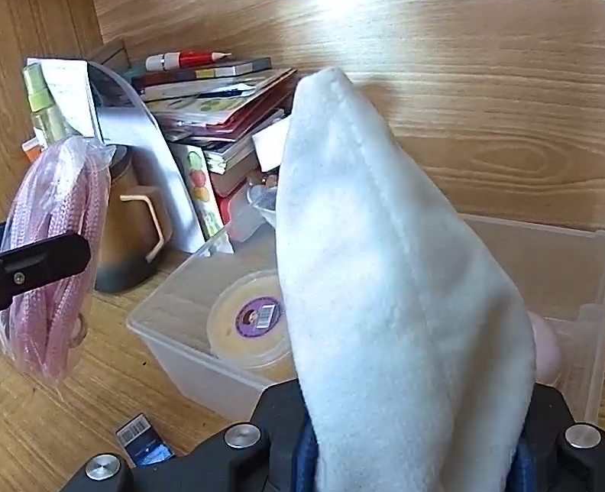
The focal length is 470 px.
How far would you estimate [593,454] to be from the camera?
0.063 metres

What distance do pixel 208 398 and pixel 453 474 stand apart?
0.770 feet

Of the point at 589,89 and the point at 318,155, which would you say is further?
the point at 589,89

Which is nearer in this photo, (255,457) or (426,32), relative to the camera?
(255,457)

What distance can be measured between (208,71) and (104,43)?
0.783ft

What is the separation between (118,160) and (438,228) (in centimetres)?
36.9

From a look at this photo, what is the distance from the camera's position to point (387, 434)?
0.073 metres

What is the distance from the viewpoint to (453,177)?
0.400m

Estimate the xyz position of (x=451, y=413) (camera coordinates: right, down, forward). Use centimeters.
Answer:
(2.4, 2.8, 7.3)

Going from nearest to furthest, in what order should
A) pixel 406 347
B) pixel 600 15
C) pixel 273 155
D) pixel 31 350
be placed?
pixel 406 347 → pixel 31 350 → pixel 600 15 → pixel 273 155

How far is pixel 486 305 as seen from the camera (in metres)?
0.080

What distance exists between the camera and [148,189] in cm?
38.8

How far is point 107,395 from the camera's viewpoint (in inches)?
12.98

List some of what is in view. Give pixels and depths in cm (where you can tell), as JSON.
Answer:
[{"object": "clear plastic bin", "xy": [590, 259]}, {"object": "white fleece drawstring pouch", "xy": [399, 328], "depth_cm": 7.5}, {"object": "yellow round tub", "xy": [250, 320], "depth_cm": 26.2}]

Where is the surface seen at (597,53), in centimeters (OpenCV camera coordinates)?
(20.9, -14.3, 27.4)

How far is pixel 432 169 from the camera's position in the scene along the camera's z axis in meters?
0.407

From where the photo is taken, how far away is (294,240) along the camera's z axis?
0.292 feet

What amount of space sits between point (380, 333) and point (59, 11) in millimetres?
587
